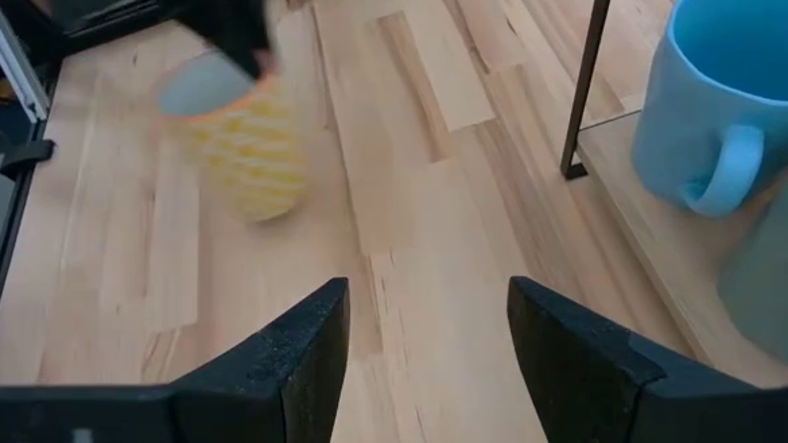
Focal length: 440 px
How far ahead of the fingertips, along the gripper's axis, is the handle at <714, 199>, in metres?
roughly 0.076 metres
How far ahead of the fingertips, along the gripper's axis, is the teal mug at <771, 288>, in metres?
roughly 0.063 metres
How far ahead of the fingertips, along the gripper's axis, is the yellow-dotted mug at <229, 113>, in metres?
roughly 0.184 metres
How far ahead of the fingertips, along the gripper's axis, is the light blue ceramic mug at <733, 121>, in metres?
roughly 0.086 metres
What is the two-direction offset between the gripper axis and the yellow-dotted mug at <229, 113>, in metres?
0.116 metres left; 0.021 metres up
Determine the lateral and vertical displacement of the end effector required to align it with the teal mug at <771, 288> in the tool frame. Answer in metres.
0.147 metres right; 0.035 metres down
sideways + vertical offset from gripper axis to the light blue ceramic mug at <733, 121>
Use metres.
0.130 metres right; 0.031 metres up
